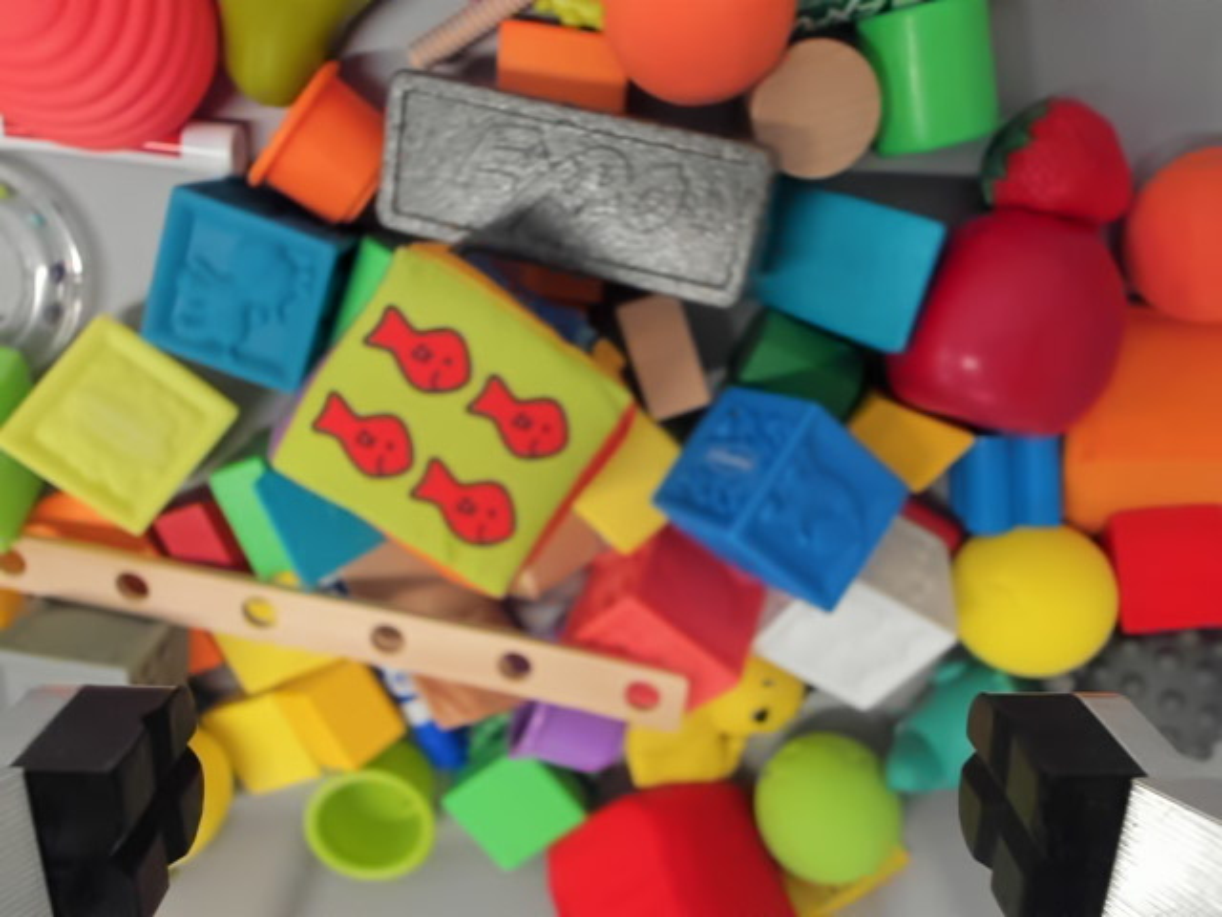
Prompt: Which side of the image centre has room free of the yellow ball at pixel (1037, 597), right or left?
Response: left

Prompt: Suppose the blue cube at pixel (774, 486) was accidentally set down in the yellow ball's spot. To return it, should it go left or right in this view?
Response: left

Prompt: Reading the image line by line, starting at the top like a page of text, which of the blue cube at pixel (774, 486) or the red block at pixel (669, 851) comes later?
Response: the red block

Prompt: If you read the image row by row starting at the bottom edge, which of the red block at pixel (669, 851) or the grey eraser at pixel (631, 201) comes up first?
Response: the red block

